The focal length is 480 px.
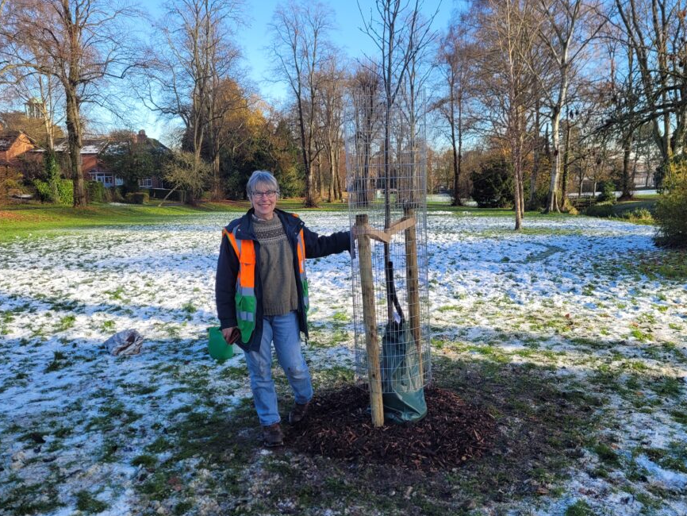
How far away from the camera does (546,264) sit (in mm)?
9380

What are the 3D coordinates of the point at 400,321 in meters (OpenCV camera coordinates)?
(0.40, 0.45, 3.42)

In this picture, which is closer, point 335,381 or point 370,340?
point 370,340

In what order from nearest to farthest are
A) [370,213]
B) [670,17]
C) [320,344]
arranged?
1. [370,213]
2. [320,344]
3. [670,17]

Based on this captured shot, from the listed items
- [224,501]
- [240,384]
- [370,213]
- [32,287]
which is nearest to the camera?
[224,501]

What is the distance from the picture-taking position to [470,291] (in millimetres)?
7599

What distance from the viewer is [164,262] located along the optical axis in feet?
33.9

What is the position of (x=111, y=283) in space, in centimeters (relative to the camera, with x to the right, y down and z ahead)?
(-399, 44, 846)

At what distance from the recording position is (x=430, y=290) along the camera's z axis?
7813mm

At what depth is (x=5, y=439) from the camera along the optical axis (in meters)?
3.47

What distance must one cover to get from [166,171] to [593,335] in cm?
3345

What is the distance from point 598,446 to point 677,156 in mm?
11752

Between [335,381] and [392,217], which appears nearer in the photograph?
[392,217]

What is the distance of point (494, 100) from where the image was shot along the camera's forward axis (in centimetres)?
2435

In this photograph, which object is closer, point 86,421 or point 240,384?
point 86,421

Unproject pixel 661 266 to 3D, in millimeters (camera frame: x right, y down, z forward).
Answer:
(5916, 155, 8811)

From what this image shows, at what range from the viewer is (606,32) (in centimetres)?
2231

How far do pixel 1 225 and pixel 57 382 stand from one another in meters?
17.2

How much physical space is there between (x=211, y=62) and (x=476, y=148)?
20852 millimetres

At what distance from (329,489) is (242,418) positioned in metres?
1.17

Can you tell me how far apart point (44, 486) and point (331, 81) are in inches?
1497

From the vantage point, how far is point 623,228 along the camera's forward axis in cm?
1587

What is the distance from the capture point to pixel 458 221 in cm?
1910
